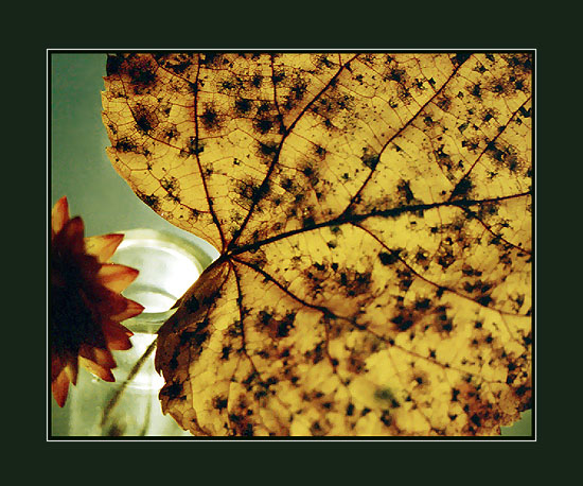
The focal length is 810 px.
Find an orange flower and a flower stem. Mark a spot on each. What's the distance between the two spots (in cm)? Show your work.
Orange flower: pixel (85, 301), depth ≈ 21.4 cm
Flower stem: pixel (126, 382), depth ≈ 21.5 cm
Offset across the image ≈ 2.4 cm
Depth offset = 21.5 - 21.4 = 0.1 cm
Straight-line distance = √(offset across the image² + depth offset²) = √(2.4² + 0.1²) = 2.4 cm
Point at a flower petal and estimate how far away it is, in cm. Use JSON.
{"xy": [117, 276], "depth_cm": 21.4}
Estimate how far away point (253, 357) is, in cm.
21.3
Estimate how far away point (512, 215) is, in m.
0.22
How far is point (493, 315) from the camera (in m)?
0.21
